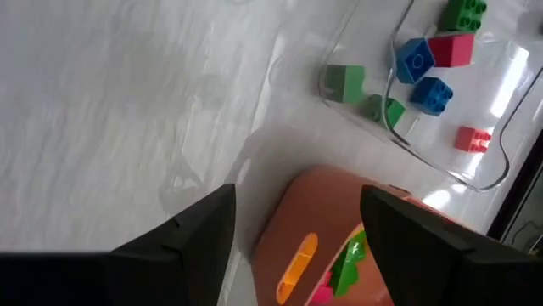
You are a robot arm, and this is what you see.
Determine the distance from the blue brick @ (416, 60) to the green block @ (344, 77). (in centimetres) 9.4 cm
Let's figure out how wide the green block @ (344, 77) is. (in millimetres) 37 mm
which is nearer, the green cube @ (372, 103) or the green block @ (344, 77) The green block
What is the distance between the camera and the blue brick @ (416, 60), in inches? 11.0 in
